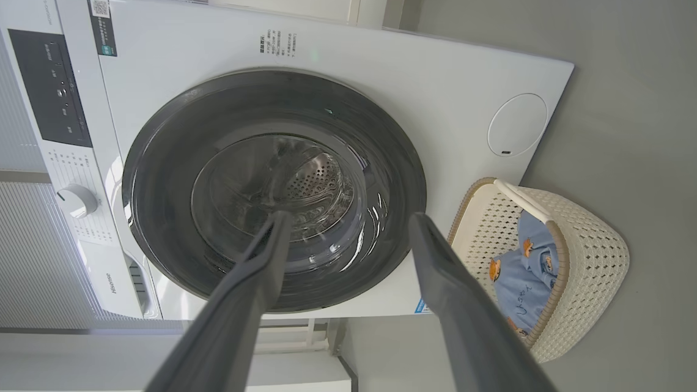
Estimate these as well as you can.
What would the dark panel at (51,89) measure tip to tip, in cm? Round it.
15 centimeters
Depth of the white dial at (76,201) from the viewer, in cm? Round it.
45 centimeters
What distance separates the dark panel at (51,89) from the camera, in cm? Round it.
38 centimeters
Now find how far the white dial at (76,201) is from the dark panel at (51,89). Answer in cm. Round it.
17 centimeters
